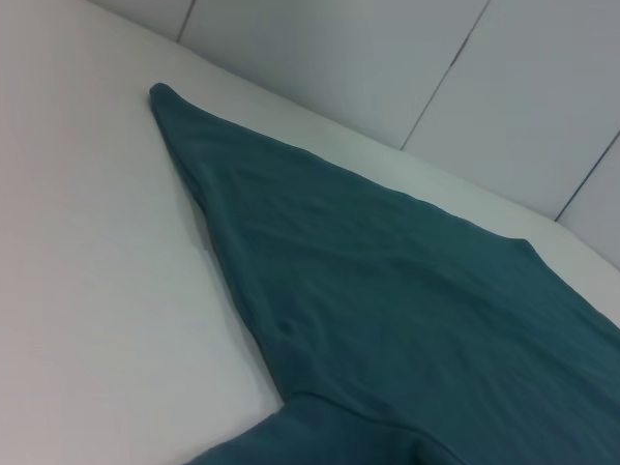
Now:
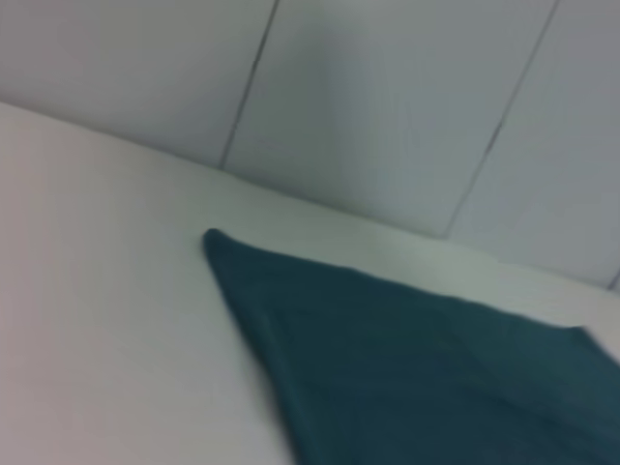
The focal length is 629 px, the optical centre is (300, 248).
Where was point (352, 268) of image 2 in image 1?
[304, 150]
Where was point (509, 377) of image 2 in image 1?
[447, 264]
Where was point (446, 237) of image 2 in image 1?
[403, 148]
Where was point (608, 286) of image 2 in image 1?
[554, 218]
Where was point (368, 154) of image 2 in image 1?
[335, 49]
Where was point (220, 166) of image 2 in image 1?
[177, 39]
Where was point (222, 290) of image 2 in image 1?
[163, 139]
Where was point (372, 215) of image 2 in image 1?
[331, 116]
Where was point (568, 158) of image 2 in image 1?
[534, 81]
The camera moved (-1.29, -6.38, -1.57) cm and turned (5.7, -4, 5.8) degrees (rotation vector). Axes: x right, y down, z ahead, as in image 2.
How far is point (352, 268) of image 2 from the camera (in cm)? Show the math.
In image 1: (304, 150)
Lens distortion: small
Without the rotation = (304, 150) rotated by (-5.7, 4, -5.8) degrees = (341, 211)
Parallax in y = 211 - 268 = -57 px
Pixels from centre = 211 - 248 = -37 px
Depth = (focal length · move down - pixels from centre · move ahead) / parallax = (629 · (-6.38) - (-37) · (-1.57)) / (-57) = (-4013.02 - 58.09) / (-57) = -4071.11 / (-57) = 71.4 cm
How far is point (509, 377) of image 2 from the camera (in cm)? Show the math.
In image 1: (447, 264)
Lens distortion: small
Without the rotation = (447, 264) rotated by (-5.7, 4, -5.8) degrees = (499, 310)
Parallax in y = 310 - 377 = -67 px
Pixels from centre = 310 - 248 = 62 px
Depth = (focal length · move down - pixels from centre · move ahead) / parallax = (629 · (-6.38) - 62 · (-1.57)) / (-67) = (-4013.02 - (-97.34)) / (-67) = -3915.68 / (-67) = 58.4 cm
